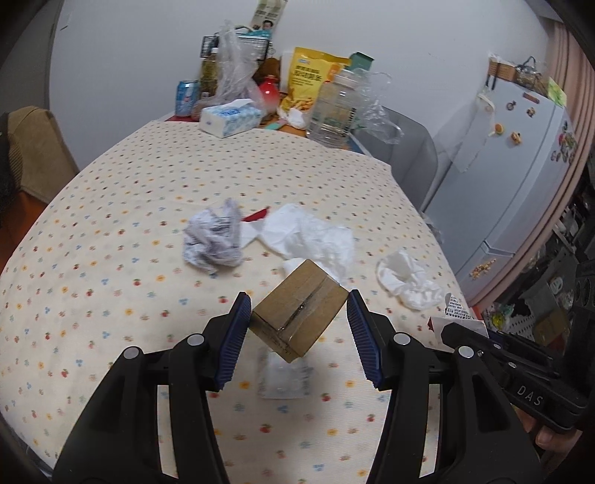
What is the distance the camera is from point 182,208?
271mm

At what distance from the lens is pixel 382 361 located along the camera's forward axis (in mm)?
68

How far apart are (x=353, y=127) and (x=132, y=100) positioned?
1.077 m

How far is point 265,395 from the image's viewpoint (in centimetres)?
14.5

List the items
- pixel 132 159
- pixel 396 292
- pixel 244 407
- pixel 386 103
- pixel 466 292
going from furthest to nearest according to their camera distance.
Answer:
pixel 466 292 → pixel 386 103 → pixel 132 159 → pixel 396 292 → pixel 244 407

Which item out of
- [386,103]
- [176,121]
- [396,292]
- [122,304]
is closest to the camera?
[122,304]

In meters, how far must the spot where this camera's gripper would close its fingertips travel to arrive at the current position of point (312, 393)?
0.094

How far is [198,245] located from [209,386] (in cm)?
14.1

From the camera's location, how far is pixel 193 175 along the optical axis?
13.05 inches

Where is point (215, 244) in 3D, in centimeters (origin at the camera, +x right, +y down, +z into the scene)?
(-6.5, 0.5, 17.6)

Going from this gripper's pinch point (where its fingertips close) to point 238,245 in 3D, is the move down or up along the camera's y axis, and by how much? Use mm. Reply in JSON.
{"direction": "up", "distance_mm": 28}

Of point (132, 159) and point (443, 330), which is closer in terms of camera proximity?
point (443, 330)

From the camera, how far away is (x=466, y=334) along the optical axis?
0.403 feet

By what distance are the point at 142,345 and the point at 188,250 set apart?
0.100m

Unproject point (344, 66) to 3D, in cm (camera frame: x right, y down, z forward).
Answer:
(16.3, -59.1, 61.3)

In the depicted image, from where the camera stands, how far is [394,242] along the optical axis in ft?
1.107

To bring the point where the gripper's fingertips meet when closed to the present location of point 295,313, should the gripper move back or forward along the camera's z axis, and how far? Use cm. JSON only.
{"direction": "back", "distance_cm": 2.5}

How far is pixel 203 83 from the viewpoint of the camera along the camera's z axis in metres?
0.605

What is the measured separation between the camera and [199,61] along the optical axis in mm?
718

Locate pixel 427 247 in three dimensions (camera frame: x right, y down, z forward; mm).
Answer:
(228, 15, 356)

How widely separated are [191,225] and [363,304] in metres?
0.151

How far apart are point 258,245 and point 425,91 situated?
46.74 inches

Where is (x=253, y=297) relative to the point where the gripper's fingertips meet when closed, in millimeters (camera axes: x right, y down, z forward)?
(-42, 21, 79)

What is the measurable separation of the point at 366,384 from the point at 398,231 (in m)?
0.269

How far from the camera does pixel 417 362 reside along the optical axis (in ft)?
0.199

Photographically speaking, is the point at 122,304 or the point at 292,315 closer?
the point at 292,315

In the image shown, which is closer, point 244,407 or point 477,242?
point 244,407
